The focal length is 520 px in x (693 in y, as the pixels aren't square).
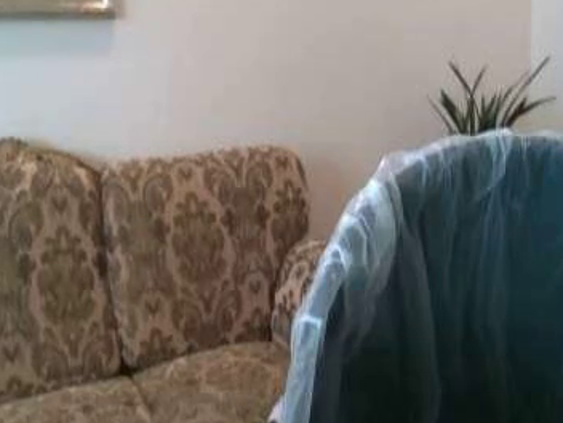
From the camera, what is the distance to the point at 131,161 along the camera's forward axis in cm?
175.0

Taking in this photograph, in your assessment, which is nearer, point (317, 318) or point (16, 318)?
point (317, 318)

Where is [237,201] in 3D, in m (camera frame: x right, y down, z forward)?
(-0.161, -0.025, 1.819)

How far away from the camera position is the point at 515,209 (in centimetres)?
25.0

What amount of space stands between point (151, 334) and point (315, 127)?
1.044 meters

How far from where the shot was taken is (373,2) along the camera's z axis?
7.978ft

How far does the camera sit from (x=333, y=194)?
7.705ft

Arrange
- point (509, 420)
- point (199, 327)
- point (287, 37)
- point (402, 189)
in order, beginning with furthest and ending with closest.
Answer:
point (287, 37) > point (199, 327) > point (509, 420) > point (402, 189)

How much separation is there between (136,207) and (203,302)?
0.322 meters

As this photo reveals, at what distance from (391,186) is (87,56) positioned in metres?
1.878

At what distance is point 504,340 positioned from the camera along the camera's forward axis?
258mm

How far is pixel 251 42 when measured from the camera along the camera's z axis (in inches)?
85.71

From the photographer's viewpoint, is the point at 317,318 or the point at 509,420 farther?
the point at 509,420

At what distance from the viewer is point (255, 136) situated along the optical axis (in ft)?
7.169

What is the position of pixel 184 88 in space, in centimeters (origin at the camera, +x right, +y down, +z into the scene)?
(-38.8, -35.7, 205.7)

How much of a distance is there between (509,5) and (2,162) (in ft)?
8.103

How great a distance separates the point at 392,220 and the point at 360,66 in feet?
7.400

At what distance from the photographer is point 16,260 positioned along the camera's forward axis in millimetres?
1529

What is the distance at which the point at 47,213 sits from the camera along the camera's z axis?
1.587m

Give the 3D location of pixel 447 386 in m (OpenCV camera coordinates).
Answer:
(0.081, 0.065, 0.257)

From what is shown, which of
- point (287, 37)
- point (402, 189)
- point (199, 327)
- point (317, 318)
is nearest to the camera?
point (317, 318)

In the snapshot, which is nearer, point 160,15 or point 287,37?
point 160,15

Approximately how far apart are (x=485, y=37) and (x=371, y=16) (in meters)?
0.698
